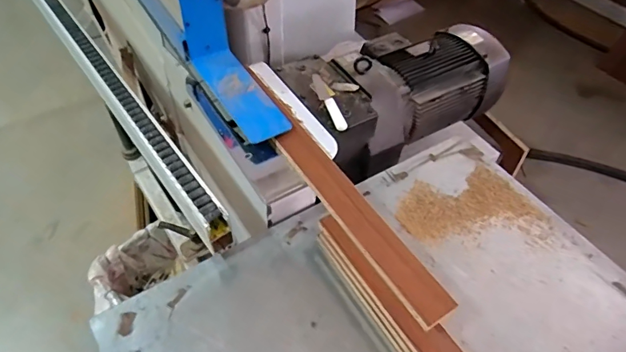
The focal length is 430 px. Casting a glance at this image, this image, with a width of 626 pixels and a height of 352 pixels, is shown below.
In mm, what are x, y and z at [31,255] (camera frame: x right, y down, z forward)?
(-1123, 316, 1732)

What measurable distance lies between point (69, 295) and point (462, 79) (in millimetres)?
1482

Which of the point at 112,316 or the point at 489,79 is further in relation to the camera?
the point at 489,79

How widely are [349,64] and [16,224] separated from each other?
5.319ft

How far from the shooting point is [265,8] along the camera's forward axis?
3.316 ft

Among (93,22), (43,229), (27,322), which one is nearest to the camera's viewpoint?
(27,322)

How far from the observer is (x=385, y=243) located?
621 millimetres

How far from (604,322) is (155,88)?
1.376 meters

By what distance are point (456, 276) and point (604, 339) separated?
0.792 ft

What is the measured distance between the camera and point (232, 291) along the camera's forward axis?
2.364 feet

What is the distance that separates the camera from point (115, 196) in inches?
69.29

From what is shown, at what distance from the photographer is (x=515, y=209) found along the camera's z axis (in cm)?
85.7

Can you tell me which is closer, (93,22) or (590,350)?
(590,350)

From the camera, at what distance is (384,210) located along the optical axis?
2.732ft

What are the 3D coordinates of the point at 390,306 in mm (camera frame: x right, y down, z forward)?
(113, 189, 633)

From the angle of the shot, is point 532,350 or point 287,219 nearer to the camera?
point 532,350

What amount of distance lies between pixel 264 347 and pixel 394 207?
1.160 feet

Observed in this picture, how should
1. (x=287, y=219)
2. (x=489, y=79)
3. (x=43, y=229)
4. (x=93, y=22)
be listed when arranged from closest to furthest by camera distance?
(x=287, y=219) < (x=489, y=79) < (x=43, y=229) < (x=93, y=22)

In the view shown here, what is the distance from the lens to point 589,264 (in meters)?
0.787

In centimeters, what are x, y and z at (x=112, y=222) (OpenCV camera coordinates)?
(-79.3, 18.2, 171.4)

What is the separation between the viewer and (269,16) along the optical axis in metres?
1.036

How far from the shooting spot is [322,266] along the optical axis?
0.764m

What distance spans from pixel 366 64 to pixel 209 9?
0.344 meters
